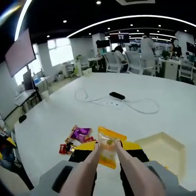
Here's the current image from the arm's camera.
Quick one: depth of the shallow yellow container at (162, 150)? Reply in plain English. The shallow yellow container at (162, 150) sits 0.187 m from the camera.
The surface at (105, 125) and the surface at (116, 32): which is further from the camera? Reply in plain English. Looking at the surface at (105, 125) and the surface at (116, 32), the one further back is the surface at (116, 32).
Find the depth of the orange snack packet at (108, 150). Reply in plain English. The camera sees the orange snack packet at (108, 150) at a depth of 0.117 m.
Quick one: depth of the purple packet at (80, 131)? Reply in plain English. Looking through the camera, the purple packet at (80, 131) is about 0.339 m away.
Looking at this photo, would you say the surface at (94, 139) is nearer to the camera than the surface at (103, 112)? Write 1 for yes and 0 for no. 1
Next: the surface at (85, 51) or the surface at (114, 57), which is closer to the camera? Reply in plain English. The surface at (85, 51) and the surface at (114, 57) differ in depth, and the closer of them is the surface at (114, 57).
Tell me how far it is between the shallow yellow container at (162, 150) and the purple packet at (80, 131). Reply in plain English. Taking depth into account, the shallow yellow container at (162, 150) and the purple packet at (80, 131) are 0.325 m apart.
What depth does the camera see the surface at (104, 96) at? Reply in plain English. The camera is separated from the surface at (104, 96) by 0.583 m.
